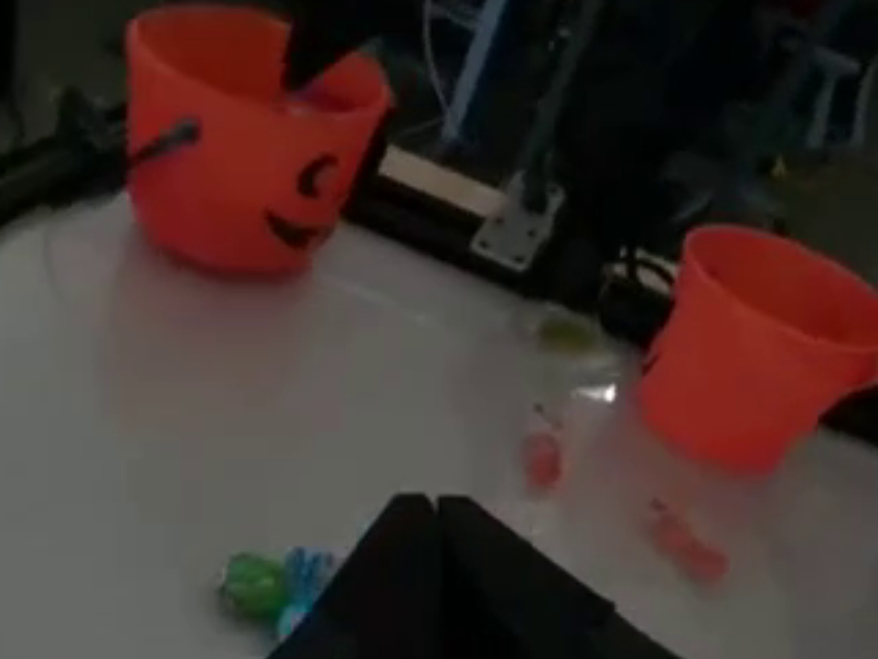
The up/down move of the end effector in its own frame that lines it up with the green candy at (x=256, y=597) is 166 millimetres down.
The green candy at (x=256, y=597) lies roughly 301 millimetres from the fingertips.
